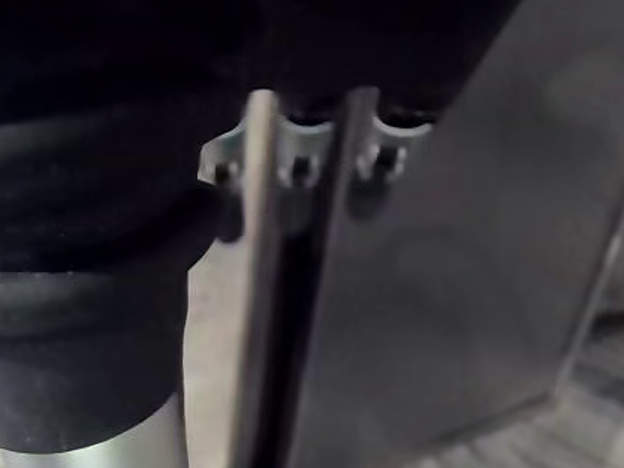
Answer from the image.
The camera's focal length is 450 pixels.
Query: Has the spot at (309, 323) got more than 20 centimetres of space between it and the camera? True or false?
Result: True
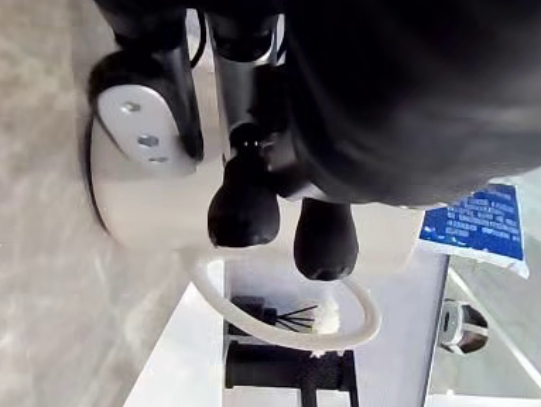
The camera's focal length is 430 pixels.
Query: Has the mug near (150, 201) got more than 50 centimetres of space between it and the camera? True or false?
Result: False
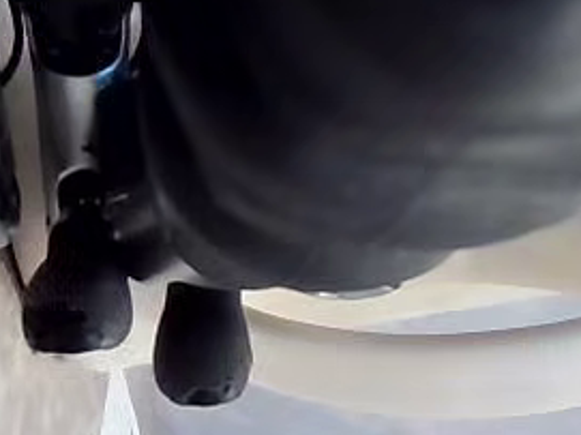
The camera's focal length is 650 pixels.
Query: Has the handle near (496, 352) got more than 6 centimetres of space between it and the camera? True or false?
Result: True
